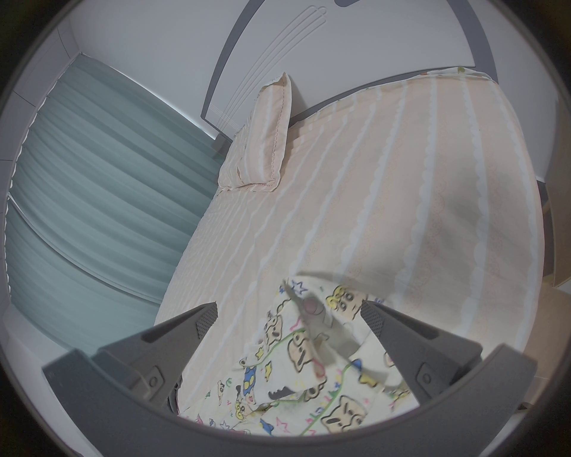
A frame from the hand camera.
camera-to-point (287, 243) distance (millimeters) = 294
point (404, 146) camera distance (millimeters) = 201
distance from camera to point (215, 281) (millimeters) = 435
